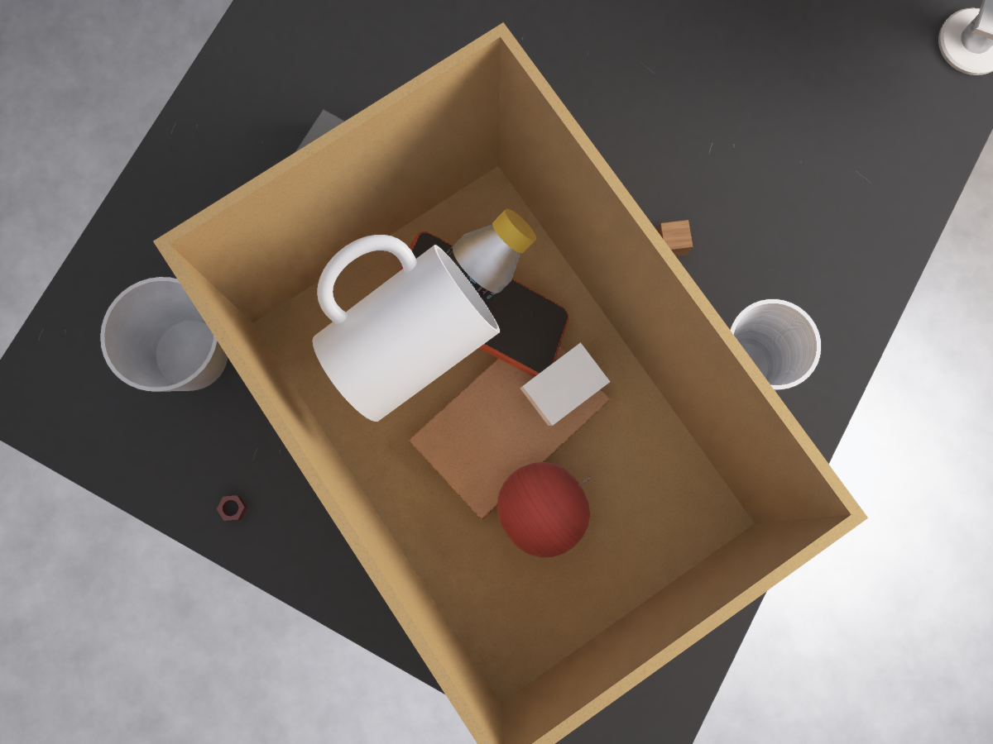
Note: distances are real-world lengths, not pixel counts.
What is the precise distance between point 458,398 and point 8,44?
50.87 inches

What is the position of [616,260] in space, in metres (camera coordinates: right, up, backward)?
(0.085, 0.079, -0.701)

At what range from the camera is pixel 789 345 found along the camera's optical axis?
76.9cm

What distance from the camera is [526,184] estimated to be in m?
0.798

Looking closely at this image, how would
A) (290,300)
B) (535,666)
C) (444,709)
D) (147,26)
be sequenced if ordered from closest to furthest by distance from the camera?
1. (535,666)
2. (290,300)
3. (444,709)
4. (147,26)

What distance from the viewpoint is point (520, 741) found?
58.2 centimetres

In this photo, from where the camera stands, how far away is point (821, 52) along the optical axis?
869 mm

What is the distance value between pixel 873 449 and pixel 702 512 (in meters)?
0.853

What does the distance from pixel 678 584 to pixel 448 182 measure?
36.7cm

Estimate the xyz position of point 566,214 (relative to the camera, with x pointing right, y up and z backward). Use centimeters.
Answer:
(5.3, 11.8, -74.5)

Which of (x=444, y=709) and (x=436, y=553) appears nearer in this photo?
(x=436, y=553)

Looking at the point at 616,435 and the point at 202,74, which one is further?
the point at 202,74

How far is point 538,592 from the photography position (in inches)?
30.88

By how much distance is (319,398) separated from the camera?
0.810 m

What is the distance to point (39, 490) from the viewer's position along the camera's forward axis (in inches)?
59.88

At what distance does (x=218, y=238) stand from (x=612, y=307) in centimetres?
31.1

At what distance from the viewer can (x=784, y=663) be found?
4.861ft

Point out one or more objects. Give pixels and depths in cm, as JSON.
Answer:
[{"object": "nut", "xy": [225, 502], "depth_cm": 78.9}, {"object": "box", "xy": [494, 434], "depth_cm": 78.6}]
